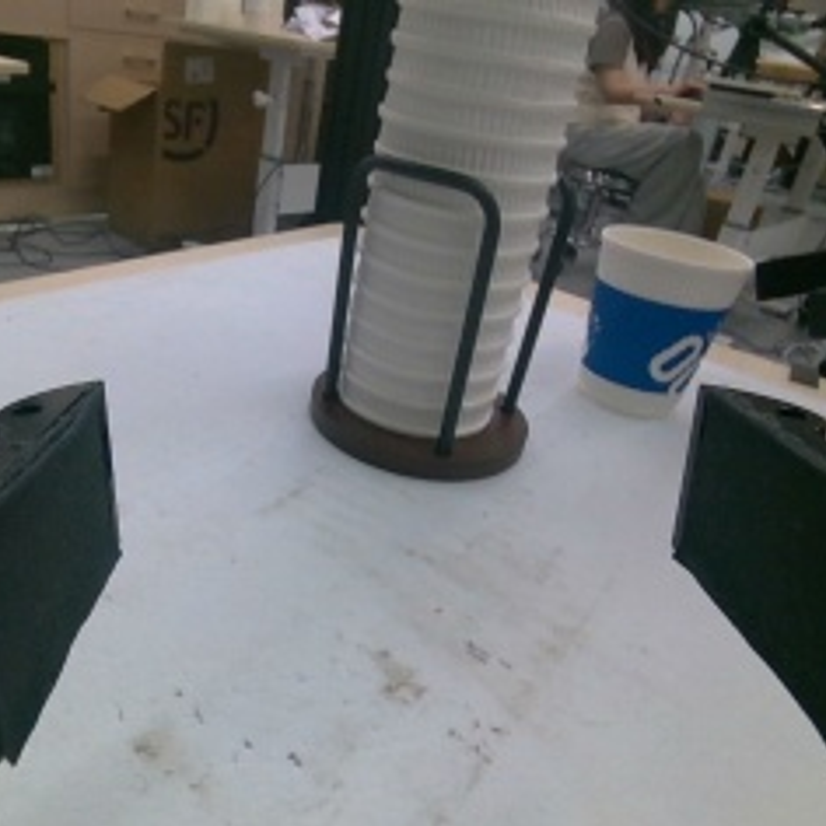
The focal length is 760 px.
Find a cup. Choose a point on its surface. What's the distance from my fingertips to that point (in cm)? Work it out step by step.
Where the fingertips would meet: pixel (394, 470), depth ≈ 11.4 cm
Cup: pixel (670, 274), depth ≈ 38.6 cm
Ahead = object depth - fingertip depth = 38.6 - 11.4 = 27.2 cm
Right of the fingertips ≈ 16.4 cm
Down from the fingertips ≈ -8.1 cm
Total distance = √(ahead² + right² + down²) = √(27.2² + 16.4² + (-8.1)²) = 32.8 cm
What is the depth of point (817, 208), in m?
2.875
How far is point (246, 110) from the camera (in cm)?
265.4
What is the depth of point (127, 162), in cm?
266.1
